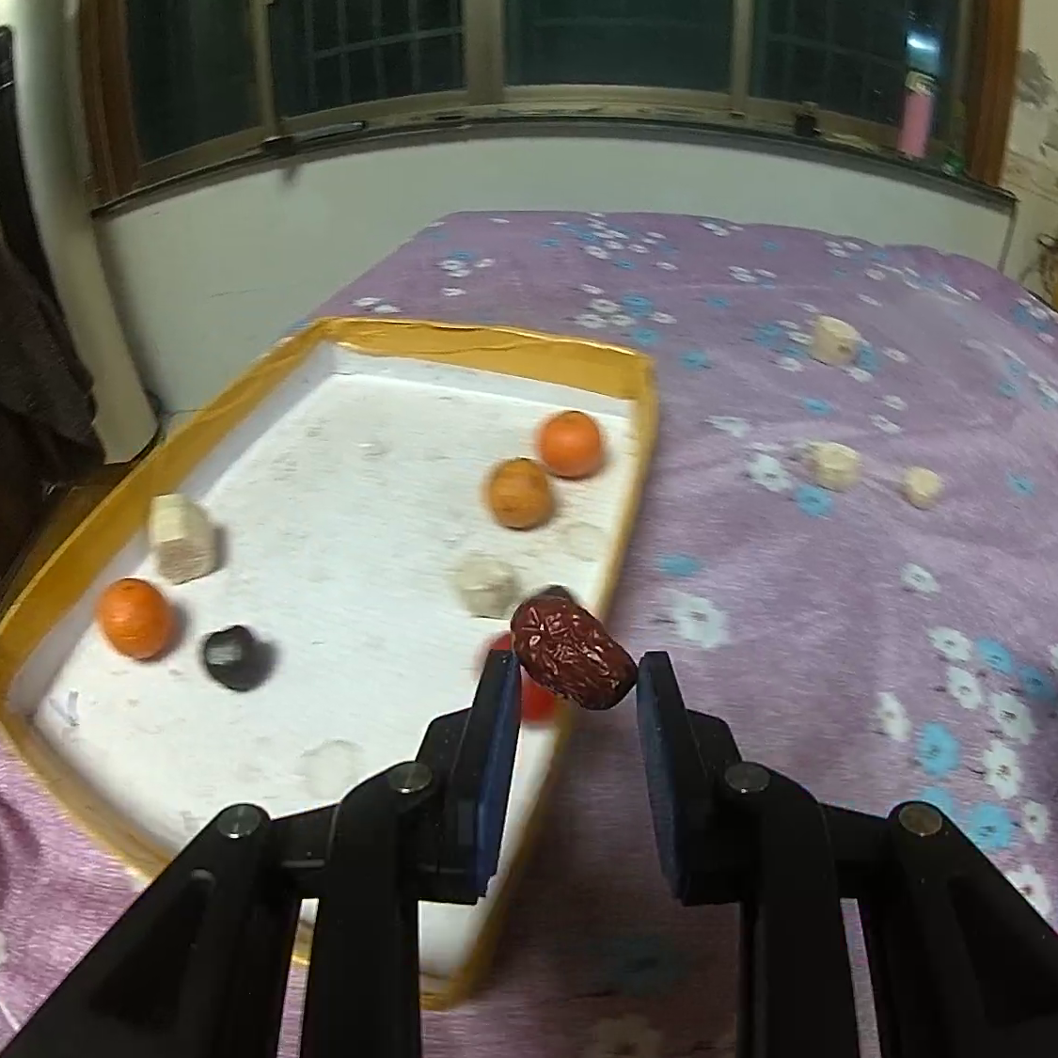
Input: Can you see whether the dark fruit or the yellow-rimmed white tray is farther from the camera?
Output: yellow-rimmed white tray
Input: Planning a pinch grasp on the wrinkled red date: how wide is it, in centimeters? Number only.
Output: 1.7
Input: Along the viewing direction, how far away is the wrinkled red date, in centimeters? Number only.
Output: 11.2
